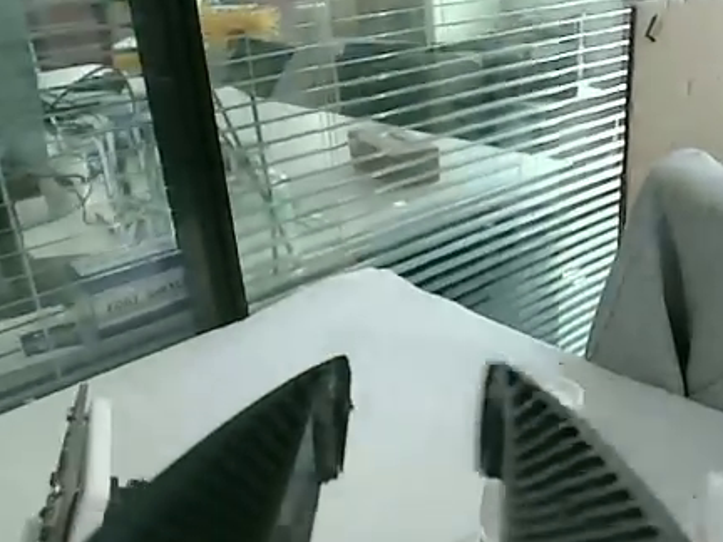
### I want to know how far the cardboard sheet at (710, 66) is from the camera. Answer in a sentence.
The cardboard sheet at (710, 66) appears at a camera distance of 111.9 centimetres.

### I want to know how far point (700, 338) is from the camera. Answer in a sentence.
Point (700, 338) appears at a camera distance of 55.4 centimetres.

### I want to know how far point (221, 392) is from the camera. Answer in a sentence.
Point (221, 392) appears at a camera distance of 68.2 centimetres.

